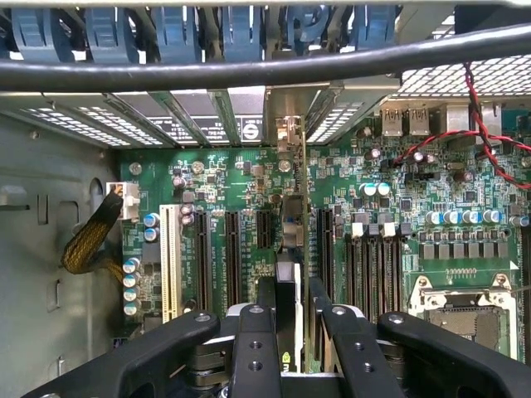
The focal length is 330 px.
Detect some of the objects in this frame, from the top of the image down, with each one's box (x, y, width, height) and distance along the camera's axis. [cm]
1. blue plastic clip: [350, 5, 47, 46]; 9.8 cm
2. blue plastic clip: [222, 6, 40, 56]; 9.9 cm
3. blue plastic clip: [286, 6, 44, 50]; 10.3 cm
4. blue plastic clip: [85, 7, 54, 56]; 9.6 cm
5. blue plastic clip: [152, 7, 50, 57]; 9.8 cm
6. blue plastic clip: [12, 8, 63, 54]; 9.5 cm
7. green motherboard: [120, 132, 409, 229]; 22.4 cm
8. braided cable bundle: [61, 191, 63, 91]; 15.2 cm

